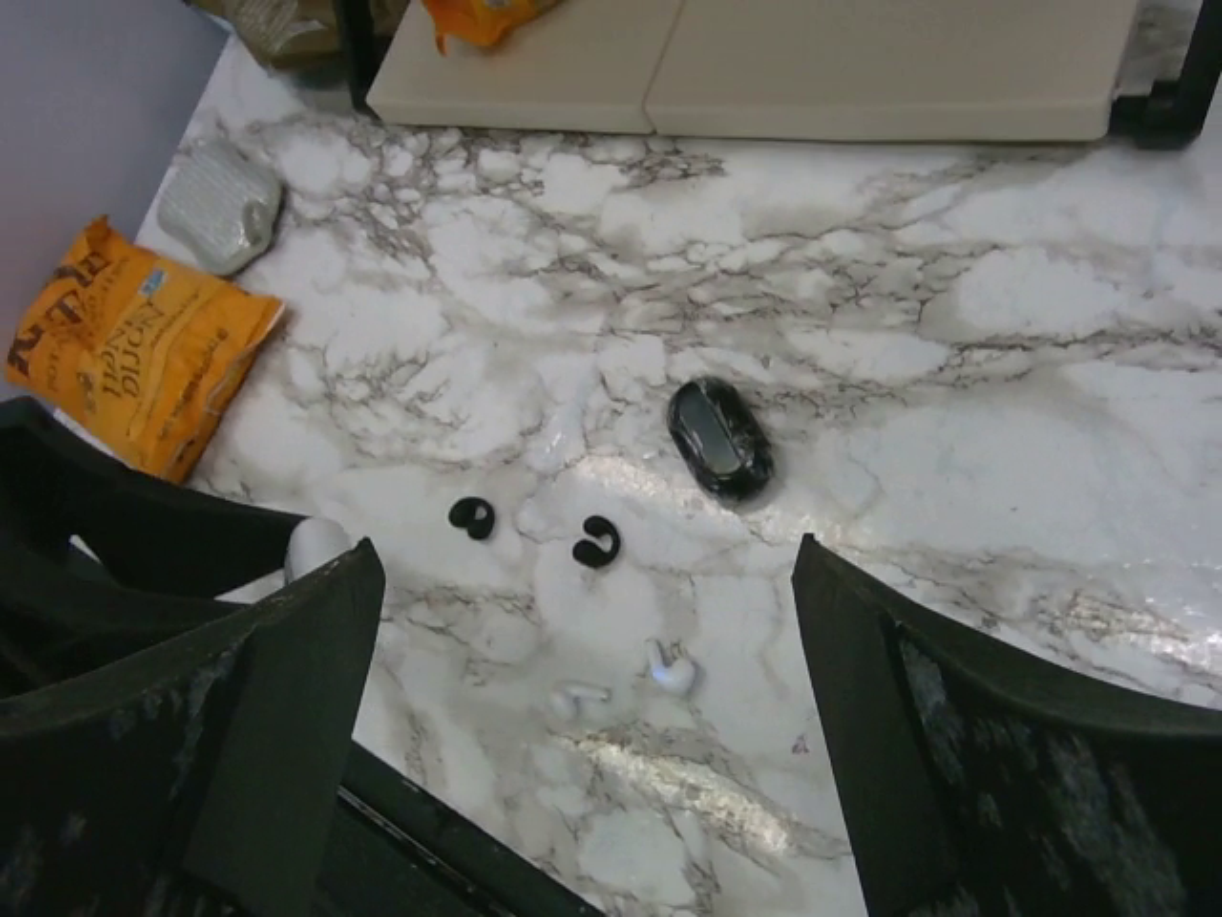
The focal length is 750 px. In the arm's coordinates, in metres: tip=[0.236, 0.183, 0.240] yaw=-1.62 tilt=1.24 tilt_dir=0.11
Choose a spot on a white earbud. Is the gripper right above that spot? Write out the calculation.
White earbud: pixel (676, 677)
Spot straight below the gripper: (809, 650)
Gap right in the image ~ -0.060 m
Gap up in the image ~ -0.010 m
Image right, in the arm's axes = (cos(yaw), sin(yaw)) = (cos(-1.62), sin(-1.62)) = (-0.049, -0.999)
Image up, in the arm's axes = (-sin(yaw), cos(yaw)) = (0.999, -0.049)
Move = gap right * image right + gap up * image up = -0.060 * (-0.049, -0.999) + (-0.010) * (0.999, -0.049) = (-0.007, 0.060) m
Goal = tip + move = (0.236, 0.183) + (-0.007, 0.060) = (0.229, 0.243) m
Distance to move = sqrt((-0.007)**2 + 0.060**2) = 0.060 m
Lined up (within 0.02 m)? 0.060 >= 0.02, so no
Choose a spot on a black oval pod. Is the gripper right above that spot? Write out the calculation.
Black oval pod: pixel (718, 438)
Spot straight below the gripper: (809, 650)
Gap right in the image ~ -0.028 m
Gap up in the image ~ 0.097 m
Image right, in the arm's axes = (cos(yaw), sin(yaw)) = (cos(-1.62), sin(-1.62)) = (-0.049, -0.999)
Image up, in the arm's axes = (-sin(yaw), cos(yaw)) = (0.999, -0.049)
Move = gap right * image right + gap up * image up = -0.028 * (-0.049, -0.999) + 0.097 * (0.999, -0.049) = (0.098, 0.023) m
Goal = tip + move = (0.236, 0.183) + (0.098, 0.023) = (0.334, 0.206) m
Distance to move = sqrt(0.098**2 + 0.023**2) = 0.101 m
Lined up (within 0.02 m)? 0.101 >= 0.02, so no
